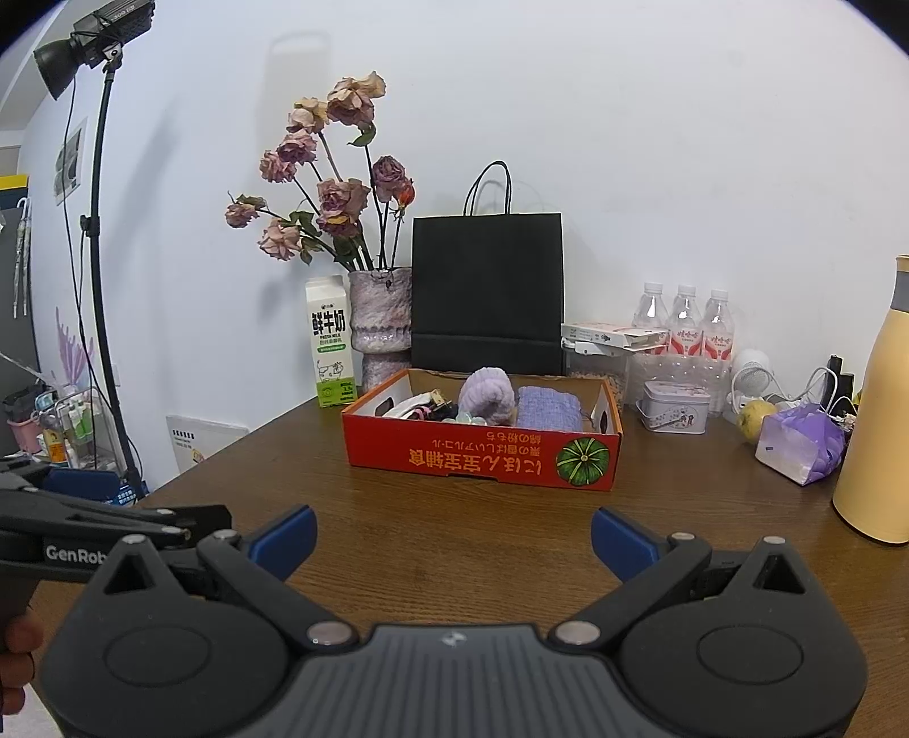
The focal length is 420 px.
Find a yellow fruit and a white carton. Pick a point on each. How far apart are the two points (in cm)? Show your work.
Yellow fruit: pixel (753, 416), depth ≈ 51.4 cm
White carton: pixel (326, 298), depth ≈ 69.4 cm
Offset across the image ≈ 69.6 cm
Depth offset = 69.4 - 51.4 = 18.0 cm
Distance = √(offset across the image² + depth offset²) = √(69.6² + 18.0²) = 71.9 cm
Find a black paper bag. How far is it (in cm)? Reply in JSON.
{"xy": [487, 275], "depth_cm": 64.4}
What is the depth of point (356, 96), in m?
0.42
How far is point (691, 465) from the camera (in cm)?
49.5
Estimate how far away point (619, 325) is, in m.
0.64
